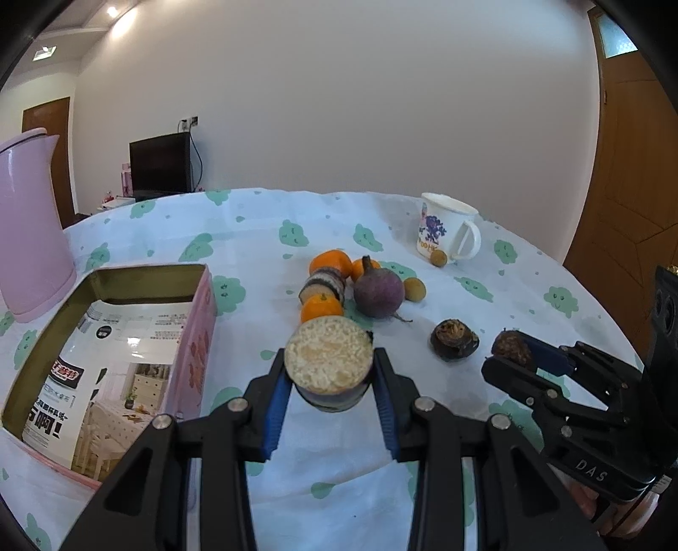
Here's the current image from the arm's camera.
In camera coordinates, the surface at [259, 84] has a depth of 1118 millimetres.
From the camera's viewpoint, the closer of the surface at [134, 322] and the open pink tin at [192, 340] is the open pink tin at [192, 340].
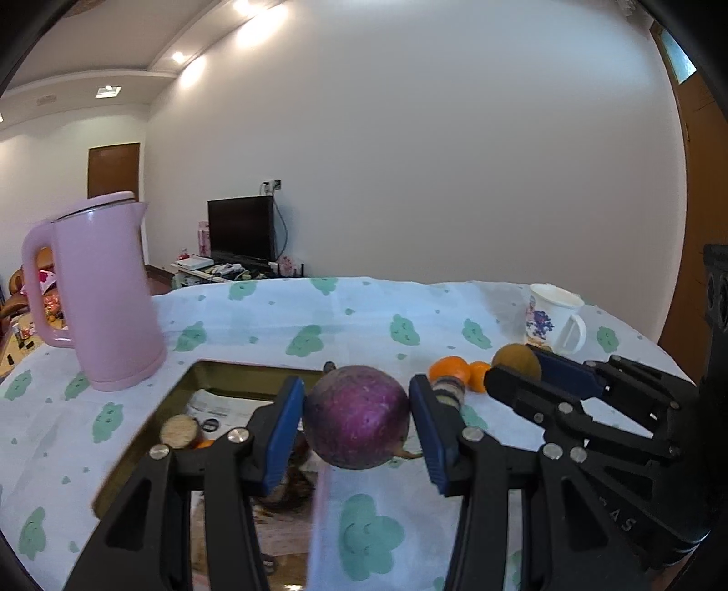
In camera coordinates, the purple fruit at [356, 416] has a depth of 100 millimetres.
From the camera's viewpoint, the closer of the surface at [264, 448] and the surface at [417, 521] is the surface at [264, 448].
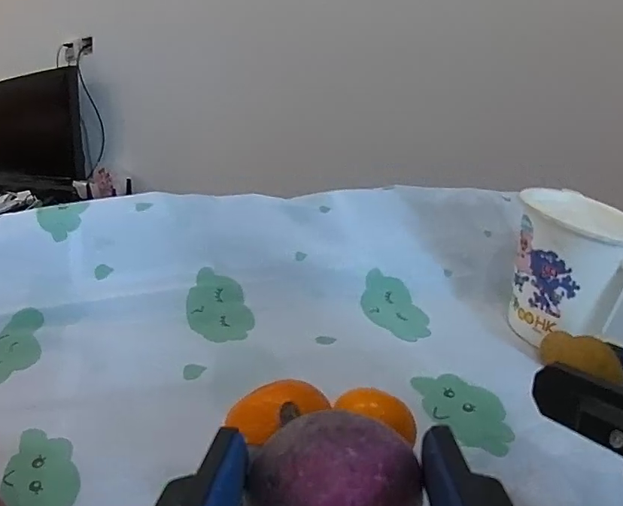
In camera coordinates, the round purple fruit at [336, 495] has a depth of 93 millimetres.
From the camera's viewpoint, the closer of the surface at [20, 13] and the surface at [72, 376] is the surface at [72, 376].
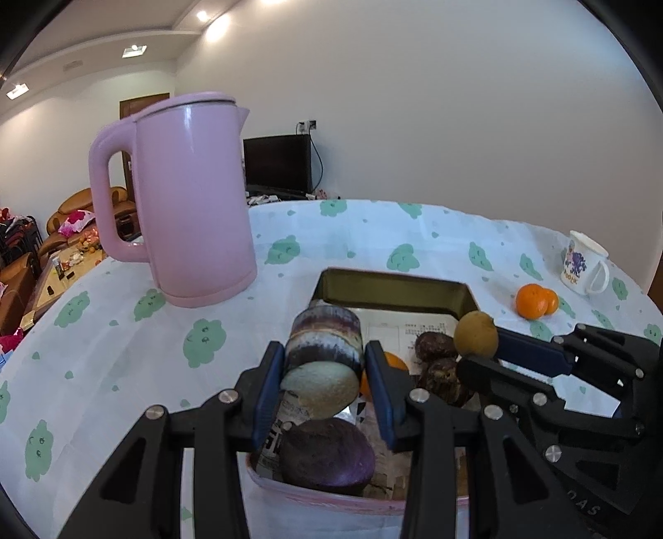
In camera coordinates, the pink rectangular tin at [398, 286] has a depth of 244 millimetres.
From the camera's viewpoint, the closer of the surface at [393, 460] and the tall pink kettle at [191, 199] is the surface at [393, 460].
